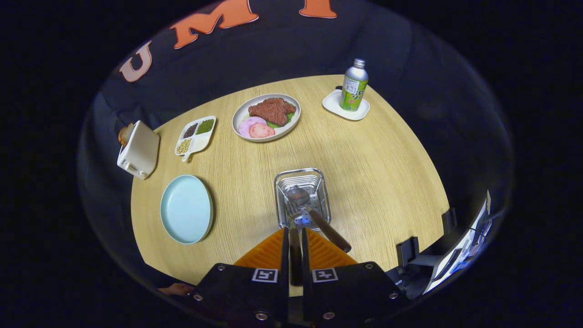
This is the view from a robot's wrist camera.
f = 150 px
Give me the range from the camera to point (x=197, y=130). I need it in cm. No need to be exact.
43 centimetres
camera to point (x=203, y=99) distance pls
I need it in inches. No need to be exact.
22 inches
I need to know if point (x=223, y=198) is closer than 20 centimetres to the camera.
No
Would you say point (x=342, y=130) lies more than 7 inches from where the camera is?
Yes
